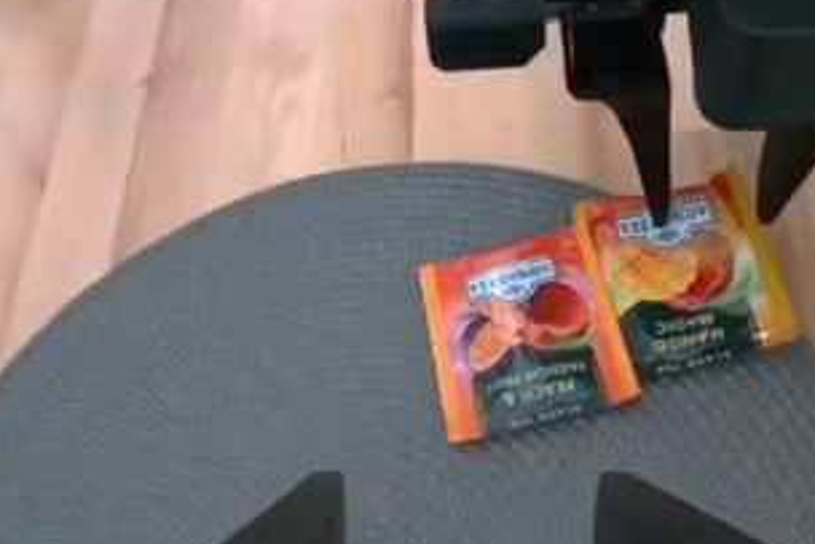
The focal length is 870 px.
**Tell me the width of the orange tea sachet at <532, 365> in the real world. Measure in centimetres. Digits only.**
6.3

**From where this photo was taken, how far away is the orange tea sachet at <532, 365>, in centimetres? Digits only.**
30.2

